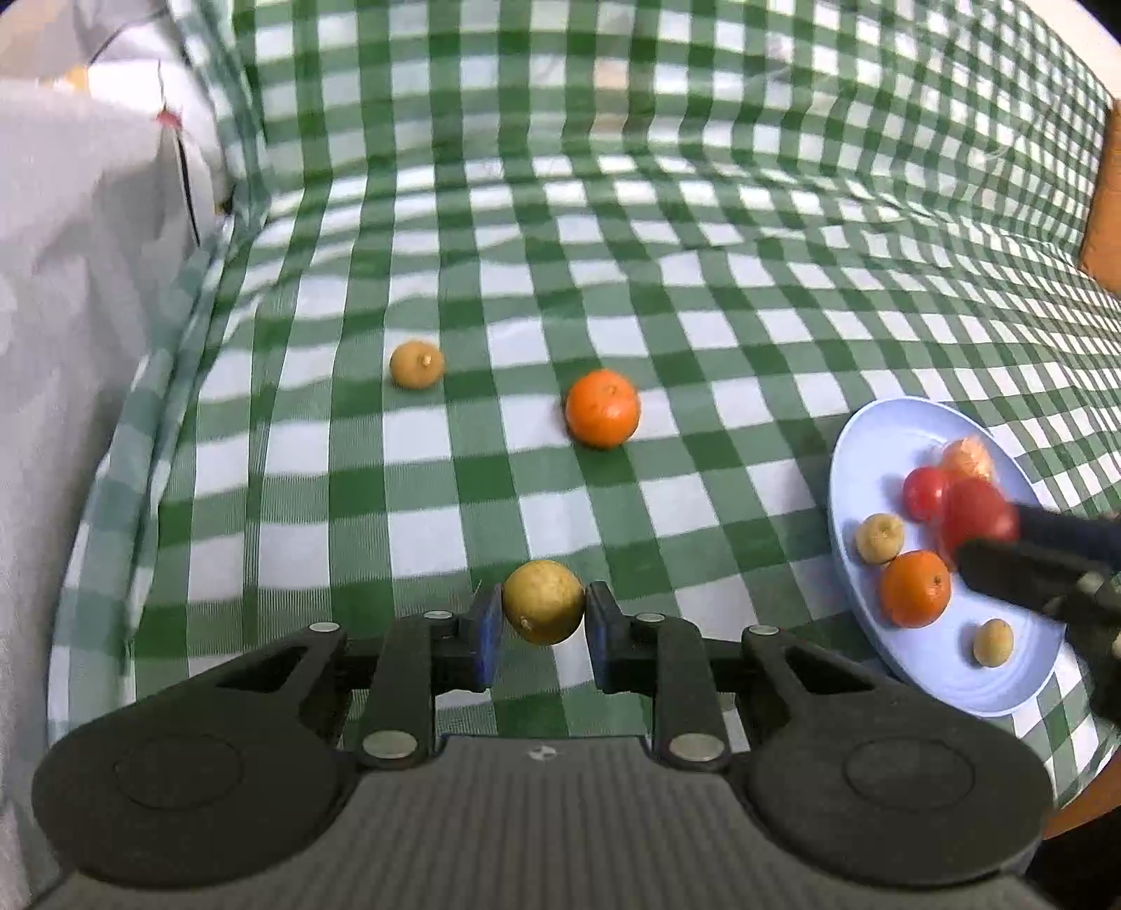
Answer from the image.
On a centred gripper, which side is a bumper pad against the plate at (869, 448) least needed, right or left?
Left.

Which way must the camera pan, right or left, for the plate at (869, 448) to arrive at the middle of the frame?
Right.

